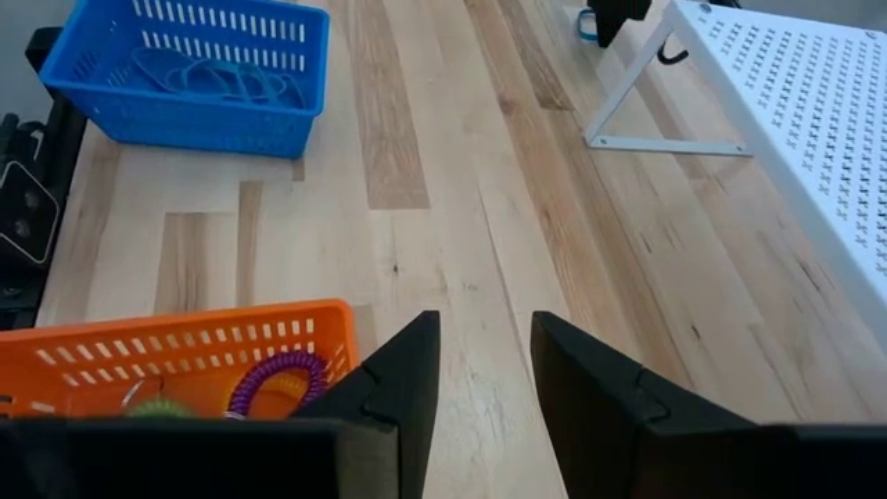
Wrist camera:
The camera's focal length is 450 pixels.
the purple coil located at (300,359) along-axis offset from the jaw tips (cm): 10.9
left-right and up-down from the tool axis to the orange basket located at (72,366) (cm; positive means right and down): -18.3, 6.7
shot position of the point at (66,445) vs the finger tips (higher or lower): lower
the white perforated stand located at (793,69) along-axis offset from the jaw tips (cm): 22.9
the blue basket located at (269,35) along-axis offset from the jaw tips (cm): 28.7
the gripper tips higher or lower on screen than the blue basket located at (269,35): lower
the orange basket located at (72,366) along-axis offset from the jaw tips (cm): 7.9
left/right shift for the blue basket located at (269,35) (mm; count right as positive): -147
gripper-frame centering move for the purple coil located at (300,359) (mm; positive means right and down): -88, 83
